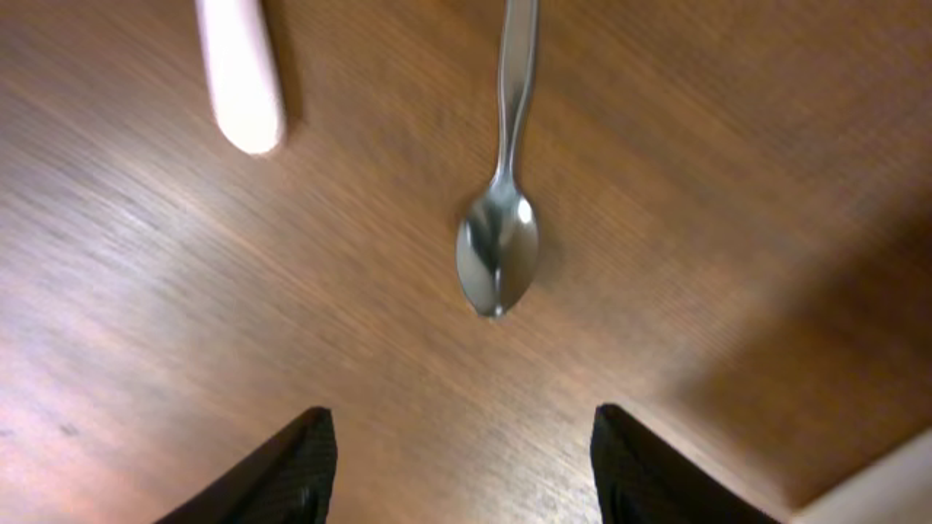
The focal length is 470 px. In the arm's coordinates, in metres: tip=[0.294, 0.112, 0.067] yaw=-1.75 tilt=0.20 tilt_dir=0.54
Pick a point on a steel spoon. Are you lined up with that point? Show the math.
Steel spoon: pixel (497, 237)
Spot straight below the gripper: (492, 301)
Gap right in the picture ≈ 0.001 m
Gap up in the picture ≈ 0.023 m
Picture right, in the arm's axes = (cos(yaw), sin(yaw)) = (cos(-1.75), sin(-1.75)) = (-0.178, -0.984)
Picture up, in the arm's axes = (-sin(yaw), cos(yaw)) = (0.984, -0.178)
Move = gap right × picture right + gap up × picture up = 0.001 × (-0.178, -0.984) + 0.023 × (0.984, -0.178) = (0.022, -0.005) m
Goal = tip + move = (0.294, 0.112) + (0.022, -0.005) = (0.316, 0.107) m
Length of the move = √(0.022² + (-0.005)²) = 0.023 m
Lined up (within 0.02 m)? 0.023 ≥ 0.02, so no
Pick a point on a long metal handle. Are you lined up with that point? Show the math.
Long metal handle: pixel (519, 35)
Spot straight below the gripper: (492, 301)
Gap right in the picture ≈ 0.005 m
Gap up in the picture ≈ 0.084 m
Picture right, in the arm's axes = (cos(yaw), sin(yaw)) = (cos(-1.75), sin(-1.75)) = (-0.178, -0.984)
Picture up, in the arm's axes = (-sin(yaw), cos(yaw)) = (0.984, -0.178)
Move = gap right × picture right + gap up × picture up = 0.005 × (-0.178, -0.984) + 0.084 × (0.984, -0.178) = (0.082, -0.020) m
Goal = tip + move = (0.294, 0.112) + (0.082, -0.020) = (0.376, 0.092) m
Length of the move = √(0.082² + (-0.020)²) = 0.084 m
Lined up (within 0.02 m)? 0.084 ≥ 0.02, so no
